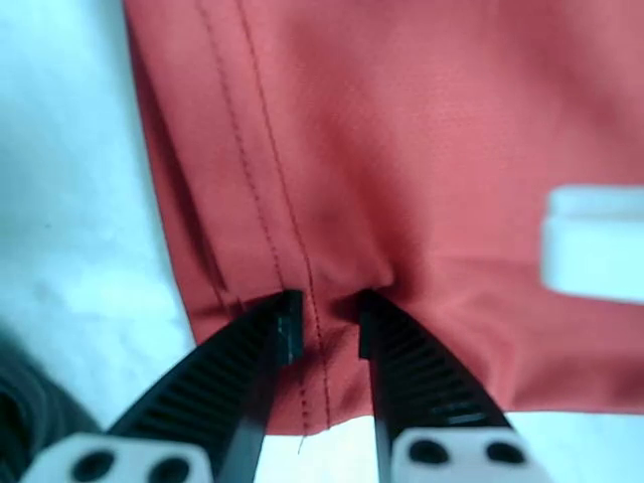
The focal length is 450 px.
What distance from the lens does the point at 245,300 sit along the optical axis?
0.397ft

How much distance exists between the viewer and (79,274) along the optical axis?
119mm

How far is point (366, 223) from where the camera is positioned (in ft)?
0.37

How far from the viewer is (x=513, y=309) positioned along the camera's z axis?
0.13 m

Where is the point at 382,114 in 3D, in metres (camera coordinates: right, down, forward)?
(0.013, -0.028, 0.099)

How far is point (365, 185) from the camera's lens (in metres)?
0.11

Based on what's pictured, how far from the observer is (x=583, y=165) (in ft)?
0.36

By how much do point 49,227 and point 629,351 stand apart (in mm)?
167

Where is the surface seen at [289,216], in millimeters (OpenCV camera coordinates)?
(-8, -6, 109)

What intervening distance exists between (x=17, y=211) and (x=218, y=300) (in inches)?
2.06

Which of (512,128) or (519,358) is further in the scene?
(519,358)

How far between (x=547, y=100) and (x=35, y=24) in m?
0.11

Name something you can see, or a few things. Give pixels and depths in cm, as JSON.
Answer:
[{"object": "red shirt", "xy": [403, 152], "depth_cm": 10.2}]

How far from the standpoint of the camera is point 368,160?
10.4cm

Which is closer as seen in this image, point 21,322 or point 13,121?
point 13,121

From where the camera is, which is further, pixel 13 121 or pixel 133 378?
pixel 133 378

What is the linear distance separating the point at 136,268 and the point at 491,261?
0.09 m

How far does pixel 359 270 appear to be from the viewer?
4.72 inches
